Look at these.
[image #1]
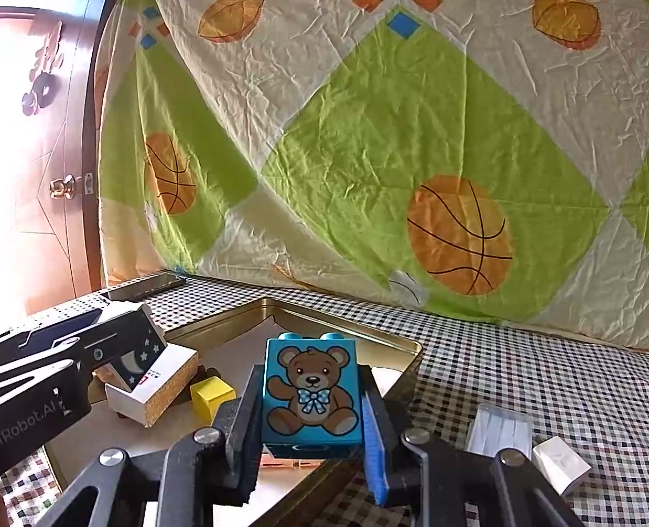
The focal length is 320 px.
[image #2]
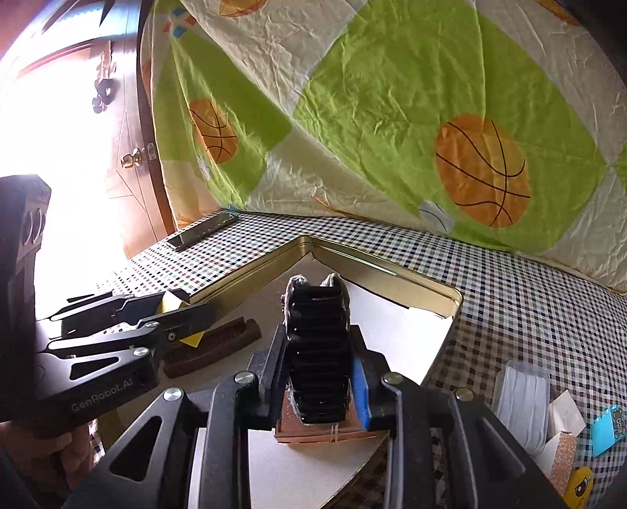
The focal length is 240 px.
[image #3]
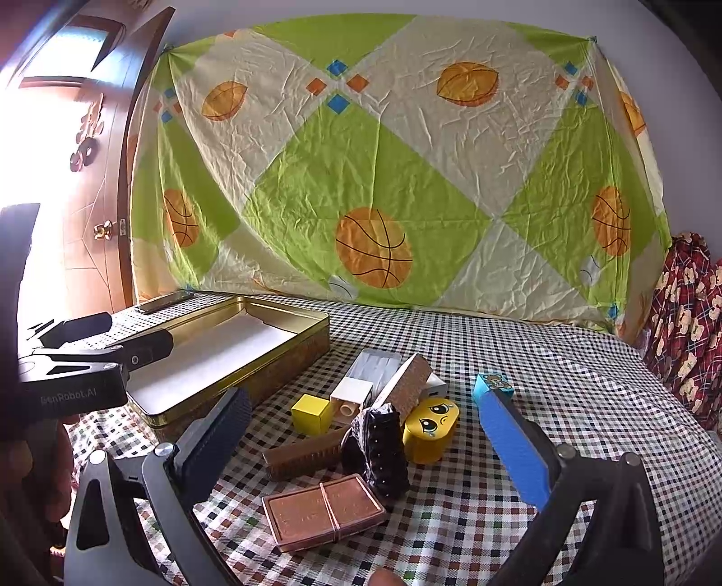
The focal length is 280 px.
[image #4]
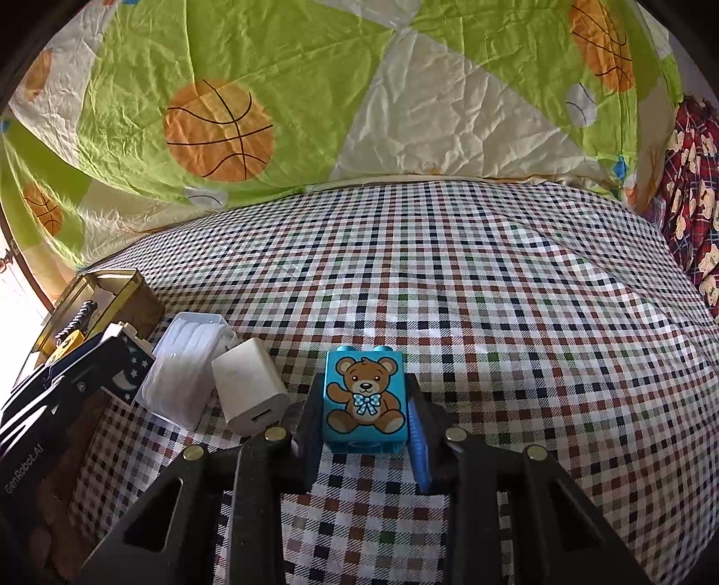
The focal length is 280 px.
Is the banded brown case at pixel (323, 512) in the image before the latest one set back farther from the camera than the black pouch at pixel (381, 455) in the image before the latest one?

No

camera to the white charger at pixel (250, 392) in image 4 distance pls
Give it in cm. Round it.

13

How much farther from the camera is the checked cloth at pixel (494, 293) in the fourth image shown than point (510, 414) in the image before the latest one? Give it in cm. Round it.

10

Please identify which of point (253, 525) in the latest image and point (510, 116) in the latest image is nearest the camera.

point (253, 525) in the latest image

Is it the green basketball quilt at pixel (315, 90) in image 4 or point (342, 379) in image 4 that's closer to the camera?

point (342, 379) in image 4

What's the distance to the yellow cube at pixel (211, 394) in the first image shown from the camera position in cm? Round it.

22

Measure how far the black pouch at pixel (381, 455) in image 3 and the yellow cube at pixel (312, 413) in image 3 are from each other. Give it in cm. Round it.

8

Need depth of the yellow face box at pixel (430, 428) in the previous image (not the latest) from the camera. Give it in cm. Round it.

21

